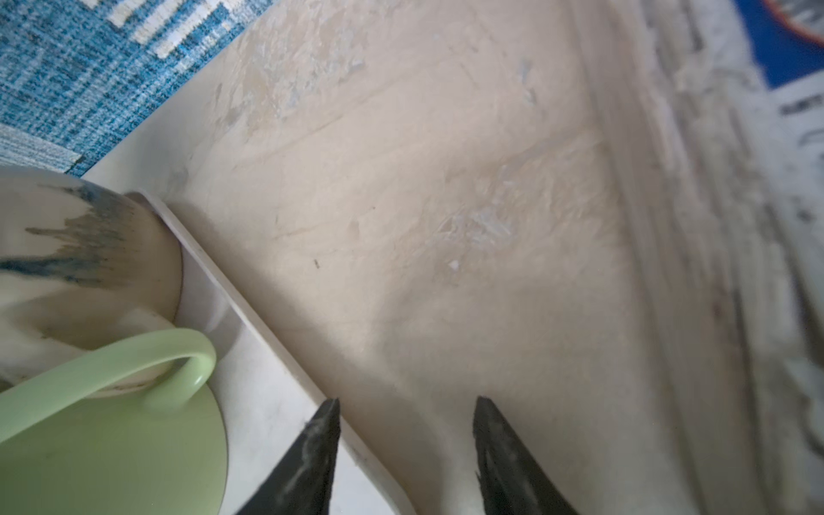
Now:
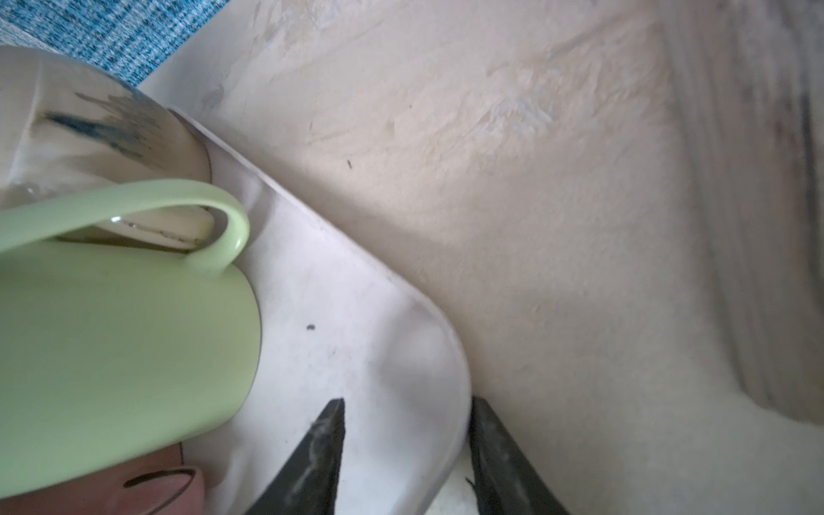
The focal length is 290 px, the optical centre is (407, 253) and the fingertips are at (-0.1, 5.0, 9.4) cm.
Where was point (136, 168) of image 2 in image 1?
[94, 296]
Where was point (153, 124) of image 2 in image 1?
[116, 238]
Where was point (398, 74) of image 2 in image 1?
[360, 172]
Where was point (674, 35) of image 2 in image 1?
[619, 162]
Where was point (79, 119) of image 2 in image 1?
[29, 259]
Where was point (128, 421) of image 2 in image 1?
out of view
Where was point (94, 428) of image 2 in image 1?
out of view
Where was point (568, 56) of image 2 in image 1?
[522, 169]
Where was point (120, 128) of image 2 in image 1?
[77, 256]
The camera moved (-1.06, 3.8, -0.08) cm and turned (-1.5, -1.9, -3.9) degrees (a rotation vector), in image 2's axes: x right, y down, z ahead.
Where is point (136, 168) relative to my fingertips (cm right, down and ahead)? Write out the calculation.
Match in image 1: (94, 296)
Lens distortion: small, but non-square pixels can throw off triangulation
Estimated depth ≈ 12.7 cm
Right of the camera ≈ -11.9 cm
Down from the camera ≈ -3.5 cm
From the fingertips = (right, down, depth) - fingertips = (-11.9, -3.5, 12.7) - (-0.1, 5.0, 9.4) = (-11.8, -8.5, 3.3) cm
Would closing now pinch that exact spot? no
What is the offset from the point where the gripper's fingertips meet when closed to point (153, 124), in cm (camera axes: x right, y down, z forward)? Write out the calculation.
Match in image 1: (116, 238)
Lens distortion: small, but non-square pixels can throw off triangulation
Estimated depth ≈ 14.1 cm
Right of the camera ≈ -12.4 cm
Down from the camera ≈ -5.9 cm
From the fingertips = (right, down, depth) - fingertips = (-12.4, -5.9, 14.1) - (-0.1, 5.0, 9.4) = (-12.3, -10.9, 4.7) cm
Would closing now pinch that exact spot? no
